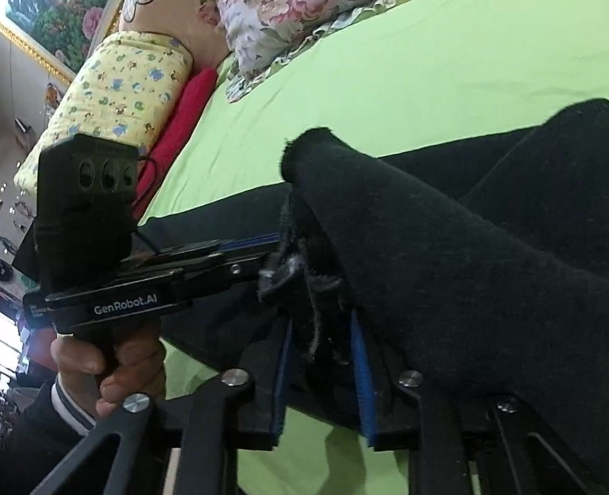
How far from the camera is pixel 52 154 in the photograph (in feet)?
0.423

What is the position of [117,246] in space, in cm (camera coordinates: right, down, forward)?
(-11.6, 0.1, 17.9)

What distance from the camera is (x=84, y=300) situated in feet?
0.421

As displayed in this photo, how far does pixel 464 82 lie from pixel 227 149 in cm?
35.1

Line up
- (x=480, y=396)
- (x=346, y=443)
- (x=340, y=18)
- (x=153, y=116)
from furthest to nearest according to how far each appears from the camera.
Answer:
1. (x=153, y=116)
2. (x=340, y=18)
3. (x=346, y=443)
4. (x=480, y=396)

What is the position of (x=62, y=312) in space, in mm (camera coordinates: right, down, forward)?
(-121, 34, 128)

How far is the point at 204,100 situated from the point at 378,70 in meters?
0.531

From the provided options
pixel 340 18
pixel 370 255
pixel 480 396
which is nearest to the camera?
pixel 480 396

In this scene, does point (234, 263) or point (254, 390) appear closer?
point (254, 390)

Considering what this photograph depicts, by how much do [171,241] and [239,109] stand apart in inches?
10.89

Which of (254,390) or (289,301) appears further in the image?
(289,301)

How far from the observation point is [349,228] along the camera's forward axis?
112mm

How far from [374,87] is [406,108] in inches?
2.65

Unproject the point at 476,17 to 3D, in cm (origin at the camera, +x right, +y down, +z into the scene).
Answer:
(14.9, -20.1, 20.5)

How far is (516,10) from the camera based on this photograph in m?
0.170

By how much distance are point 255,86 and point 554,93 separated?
0.494 metres

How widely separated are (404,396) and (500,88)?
0.599 ft

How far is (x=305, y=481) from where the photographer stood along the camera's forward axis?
132 millimetres

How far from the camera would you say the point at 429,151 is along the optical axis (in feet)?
0.514

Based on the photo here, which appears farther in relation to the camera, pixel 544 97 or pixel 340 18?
pixel 340 18

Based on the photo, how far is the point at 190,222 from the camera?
346 mm

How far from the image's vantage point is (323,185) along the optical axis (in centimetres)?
12.1

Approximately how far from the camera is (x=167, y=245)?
1.177ft
